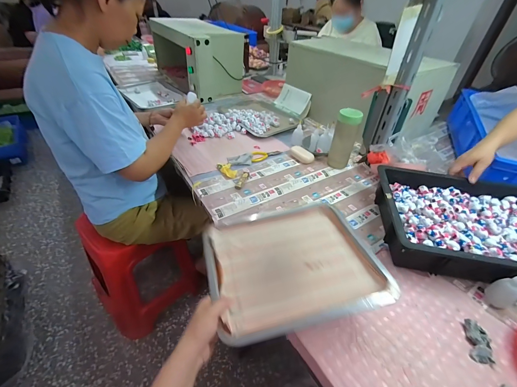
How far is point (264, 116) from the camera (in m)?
1.117
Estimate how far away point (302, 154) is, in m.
0.869
